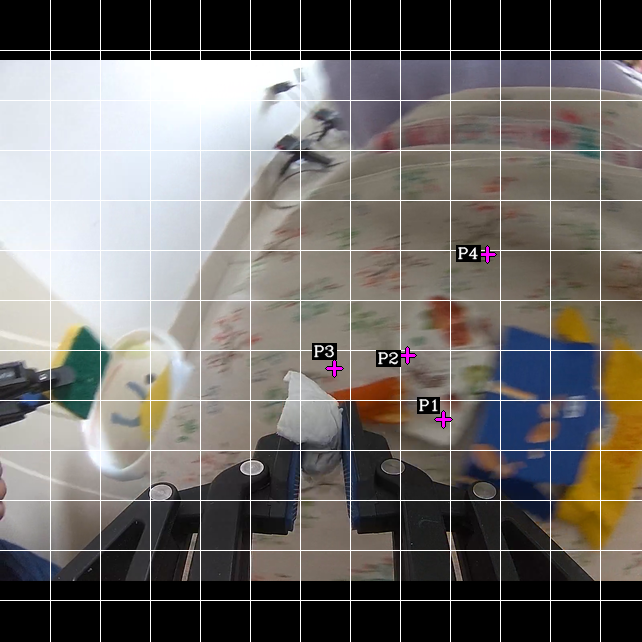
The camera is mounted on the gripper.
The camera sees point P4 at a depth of 17.2 cm.
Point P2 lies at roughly 16.6 cm from the camera.
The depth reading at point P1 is 14.0 cm.
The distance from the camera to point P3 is 18.2 cm.
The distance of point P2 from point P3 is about 5.3 cm.
